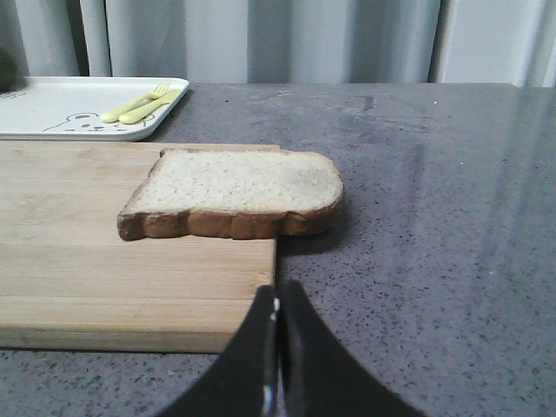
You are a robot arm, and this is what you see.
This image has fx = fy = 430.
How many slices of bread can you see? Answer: Just one
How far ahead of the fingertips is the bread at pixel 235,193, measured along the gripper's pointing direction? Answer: ~164mm
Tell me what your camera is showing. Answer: A slice of bread lies partly on a wooden board on a dark speckled counter, with a white tray holding yellow-green utensils behind it.
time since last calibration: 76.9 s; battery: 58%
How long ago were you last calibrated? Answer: 76.9 seconds ago
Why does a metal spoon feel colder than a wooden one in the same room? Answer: Metal conducts heat away from your hand faster than wood does.
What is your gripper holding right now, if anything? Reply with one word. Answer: Nothing
